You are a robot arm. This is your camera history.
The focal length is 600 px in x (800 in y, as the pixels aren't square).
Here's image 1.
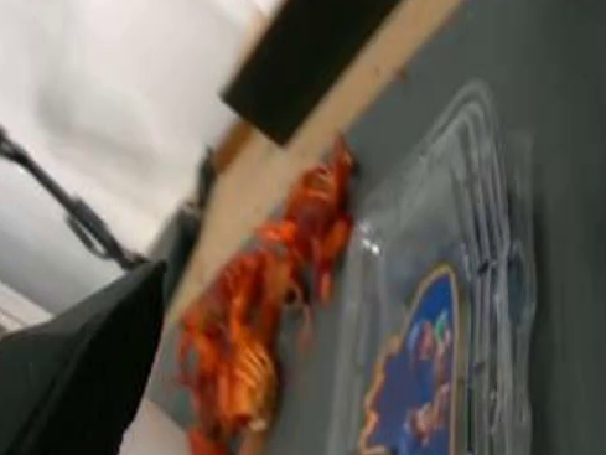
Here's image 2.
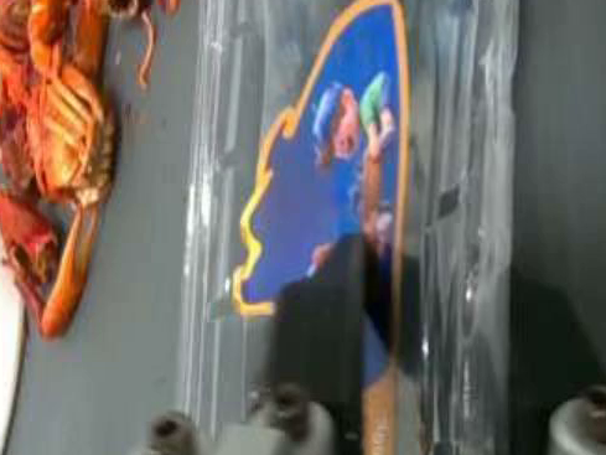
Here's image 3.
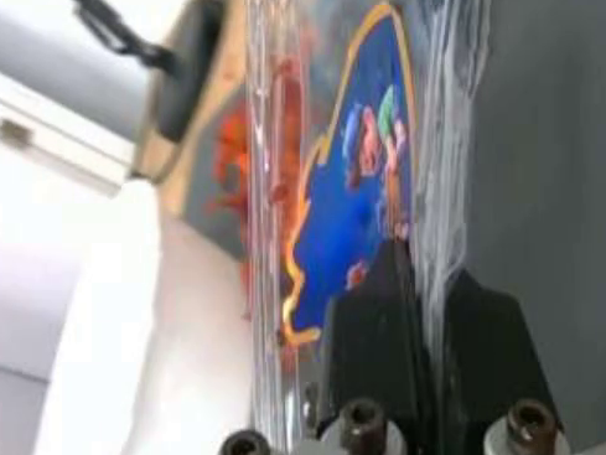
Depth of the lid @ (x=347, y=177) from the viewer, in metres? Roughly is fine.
0.15 m.
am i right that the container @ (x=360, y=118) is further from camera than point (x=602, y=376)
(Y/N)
N.
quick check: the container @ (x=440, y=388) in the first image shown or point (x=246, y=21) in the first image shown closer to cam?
The container @ (x=440, y=388) in the first image shown.
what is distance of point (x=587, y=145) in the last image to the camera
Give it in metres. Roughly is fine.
0.23 m.
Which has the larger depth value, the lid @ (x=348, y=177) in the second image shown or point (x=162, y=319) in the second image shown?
Point (x=162, y=319) in the second image shown.
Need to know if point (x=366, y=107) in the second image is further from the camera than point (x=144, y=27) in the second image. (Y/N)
N.
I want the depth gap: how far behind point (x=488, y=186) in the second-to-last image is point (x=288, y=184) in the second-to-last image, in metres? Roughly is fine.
0.03 m.
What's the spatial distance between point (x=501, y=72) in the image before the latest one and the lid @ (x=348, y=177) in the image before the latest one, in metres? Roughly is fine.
0.04 m.
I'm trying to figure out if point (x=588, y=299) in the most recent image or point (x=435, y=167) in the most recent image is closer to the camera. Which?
Point (x=435, y=167) in the most recent image.
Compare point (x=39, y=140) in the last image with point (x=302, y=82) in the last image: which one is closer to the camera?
Point (x=302, y=82) in the last image.
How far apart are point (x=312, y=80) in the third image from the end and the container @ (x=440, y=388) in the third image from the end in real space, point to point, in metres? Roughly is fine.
0.37 m.
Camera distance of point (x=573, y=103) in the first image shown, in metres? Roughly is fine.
0.28 m.
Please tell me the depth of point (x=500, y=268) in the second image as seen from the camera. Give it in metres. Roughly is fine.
0.13 m.
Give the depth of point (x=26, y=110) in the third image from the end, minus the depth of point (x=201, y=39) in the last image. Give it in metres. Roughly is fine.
0.20 m.
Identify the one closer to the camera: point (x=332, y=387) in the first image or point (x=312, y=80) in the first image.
Point (x=332, y=387) in the first image.
